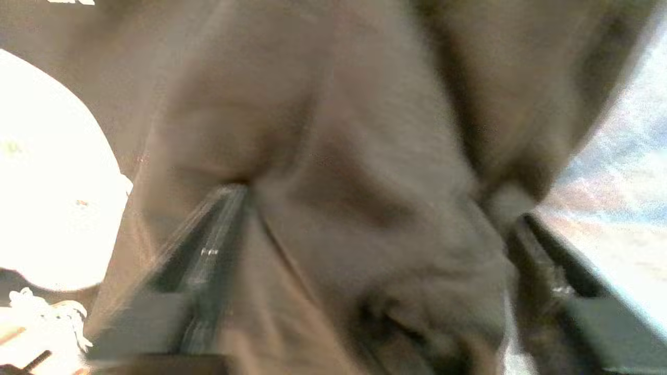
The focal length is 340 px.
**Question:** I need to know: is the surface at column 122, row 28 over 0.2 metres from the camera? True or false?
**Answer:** False.

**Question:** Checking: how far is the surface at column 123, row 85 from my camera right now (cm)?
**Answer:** Roughly 11 centimetres from the viewpoint.

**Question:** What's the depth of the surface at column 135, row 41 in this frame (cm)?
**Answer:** Roughly 11 centimetres from the viewpoint.

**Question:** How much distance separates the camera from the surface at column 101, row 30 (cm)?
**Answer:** Maybe 11 centimetres.

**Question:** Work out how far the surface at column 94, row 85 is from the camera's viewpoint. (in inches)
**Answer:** About 4 inches from the camera.

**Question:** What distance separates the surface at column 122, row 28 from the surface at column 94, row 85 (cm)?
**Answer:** Looks like 2 centimetres.

